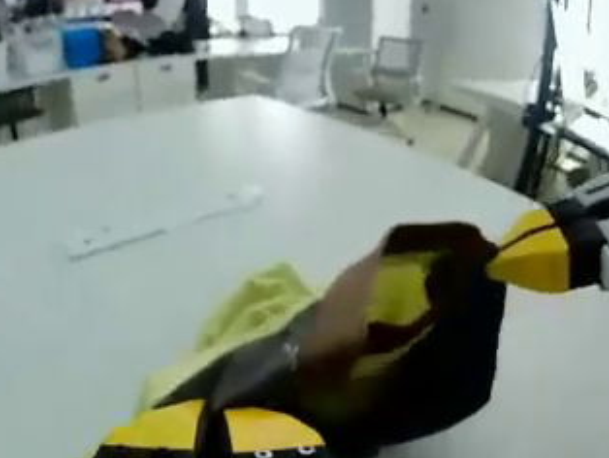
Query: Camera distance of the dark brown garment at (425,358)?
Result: 8.1 inches
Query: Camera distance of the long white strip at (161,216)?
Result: 21.6 inches
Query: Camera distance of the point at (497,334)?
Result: 8.5 inches
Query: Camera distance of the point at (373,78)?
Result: 143.0 inches
